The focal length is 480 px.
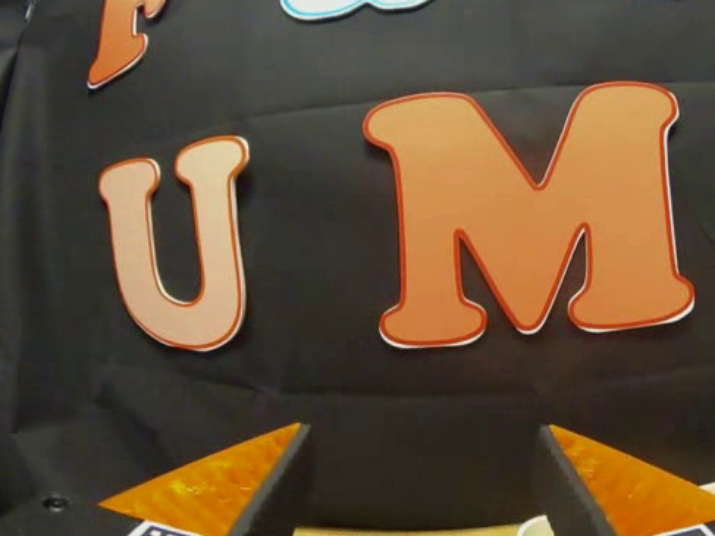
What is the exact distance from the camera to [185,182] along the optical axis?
53.2cm

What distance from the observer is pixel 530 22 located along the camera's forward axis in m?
0.408

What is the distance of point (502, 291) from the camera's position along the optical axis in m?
0.448

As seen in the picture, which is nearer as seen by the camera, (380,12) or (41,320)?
(380,12)

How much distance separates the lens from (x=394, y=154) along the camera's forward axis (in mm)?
458

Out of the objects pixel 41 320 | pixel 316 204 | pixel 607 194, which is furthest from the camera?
pixel 41 320

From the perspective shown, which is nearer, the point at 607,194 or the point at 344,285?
the point at 607,194

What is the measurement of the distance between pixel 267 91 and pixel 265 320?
29.9cm

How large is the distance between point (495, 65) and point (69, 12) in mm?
655

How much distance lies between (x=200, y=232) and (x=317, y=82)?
9.39 inches

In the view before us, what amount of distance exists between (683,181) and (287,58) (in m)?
0.465

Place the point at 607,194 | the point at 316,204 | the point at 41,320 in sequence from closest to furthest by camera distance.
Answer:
the point at 607,194
the point at 316,204
the point at 41,320

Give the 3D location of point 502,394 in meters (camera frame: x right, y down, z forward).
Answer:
(0.155, 0.161, 0.484)

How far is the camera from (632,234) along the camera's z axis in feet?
1.344

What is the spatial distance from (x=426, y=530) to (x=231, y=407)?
12.69 inches

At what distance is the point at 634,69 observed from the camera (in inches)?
15.13

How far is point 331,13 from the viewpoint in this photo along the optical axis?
1.509 feet

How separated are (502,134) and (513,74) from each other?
0.077 m

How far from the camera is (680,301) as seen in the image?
15.95 inches

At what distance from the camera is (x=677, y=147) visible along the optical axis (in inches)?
15.19

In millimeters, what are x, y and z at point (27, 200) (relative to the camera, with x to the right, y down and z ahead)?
(-511, -98, 586)

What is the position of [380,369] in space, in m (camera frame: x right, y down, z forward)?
(0.024, 0.129, 0.513)
